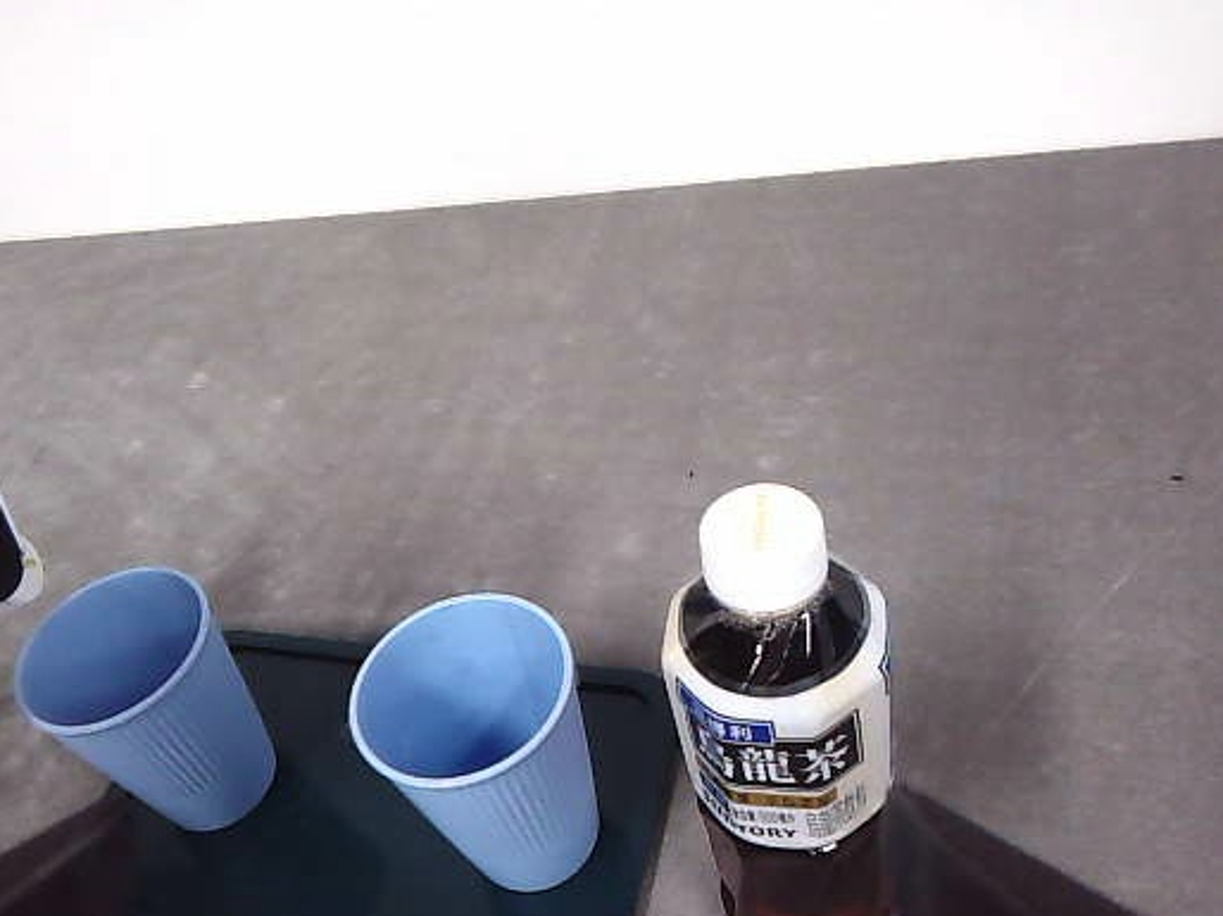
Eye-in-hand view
Answer with the object that is smaller in real life, the white cap at (762, 529) or the blue cup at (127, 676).
Answer: white cap
Which side of the image would the white cap at (762, 529) move toward on its way to the dark tray at (329, 886), the left or the right?
Answer: left
Right or left? Which way must the blue cup be moved for it to appear horizontally centred in the photo?
Answer: right
